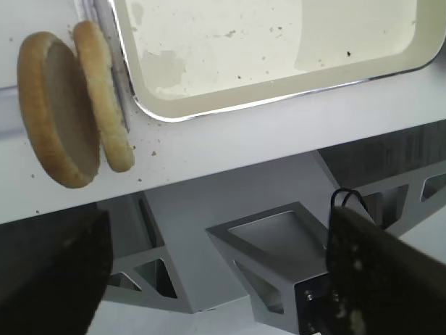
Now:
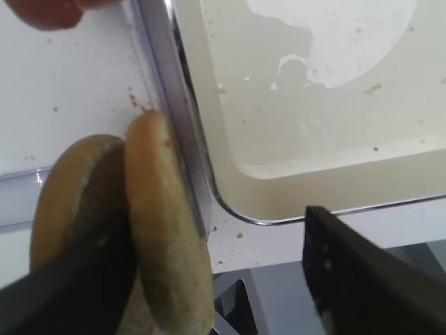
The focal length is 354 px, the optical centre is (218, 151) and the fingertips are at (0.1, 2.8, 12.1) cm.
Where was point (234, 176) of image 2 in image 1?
[147, 94]
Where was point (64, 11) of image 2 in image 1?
out of view
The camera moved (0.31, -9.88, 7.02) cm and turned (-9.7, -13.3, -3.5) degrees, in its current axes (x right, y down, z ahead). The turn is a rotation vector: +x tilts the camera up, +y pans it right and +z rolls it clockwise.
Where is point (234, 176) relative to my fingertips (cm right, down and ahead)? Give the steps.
Match in image 1: (147, 94)
Lens distortion: small
Corrected for the turn = (147, 94) rotated by (9.7, 13.3, 3.5) degrees = (235, 30)
Shift in y = 30 − 176 = -146 px
Pixels from centre = 30 − 151 = -121 px
Depth = (focal length × move down − pixels from centre × move ahead) ÷ shift = (354 × (-9.88) − (-121) × 7.02) ÷ (-146) = (-3497.52 − (-849.42)) ÷ (-146) = -2648.1 ÷ (-146) = 18.1 cm
Right of the camera = (x − centre x) × depth ÷ focal length = (234 − 218) × 18.1 ÷ 354 = 0.8 cm
Down from the camera = (y − centre y) × depth ÷ focal length = (176 − 151) × 18.1 ÷ 354 = 1.3 cm
Offset = (right, down, depth) − fingertips = (0.8, 1.3, 18.1) − (0.1, 2.8, 12.1) = (0.7, -1.5, 6.0) cm
Between the fingers? no
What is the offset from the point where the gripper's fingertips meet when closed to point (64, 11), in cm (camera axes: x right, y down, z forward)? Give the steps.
Match in image 1: out of view, so can't triangulate
Depth ≈ 10.1 cm
Right of the camera = (x − centre x) × depth ÷ focal length = (64 − 218) × 10.1 ÷ 354 = -4.4 cm
Down from the camera = (y − centre y) × depth ÷ focal length = (11 − 151) × 10.1 ÷ 354 = -4.0 cm
Offset = (right, down, depth) − fingertips = (-4.4, -4.0, 10.1) − (0.1, 2.8, 12.1) = (-4.5, -6.8, -2.0) cm
Between the fingers? no
